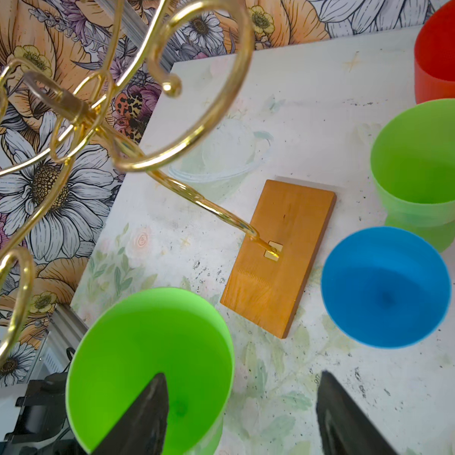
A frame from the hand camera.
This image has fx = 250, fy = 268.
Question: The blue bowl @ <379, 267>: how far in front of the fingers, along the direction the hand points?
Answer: 14.5cm

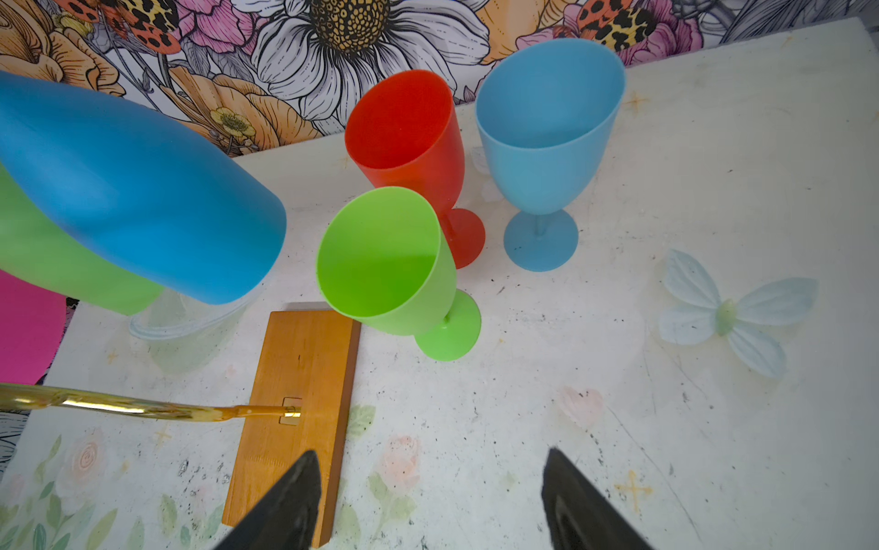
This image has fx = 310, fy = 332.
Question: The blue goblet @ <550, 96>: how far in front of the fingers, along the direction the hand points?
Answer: 19.6cm

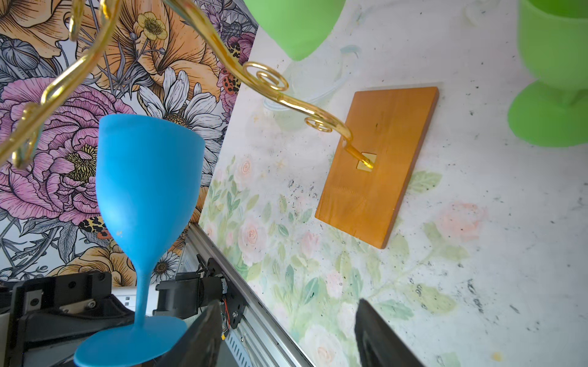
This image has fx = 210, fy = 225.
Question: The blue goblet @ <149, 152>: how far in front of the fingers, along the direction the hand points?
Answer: 9.2cm

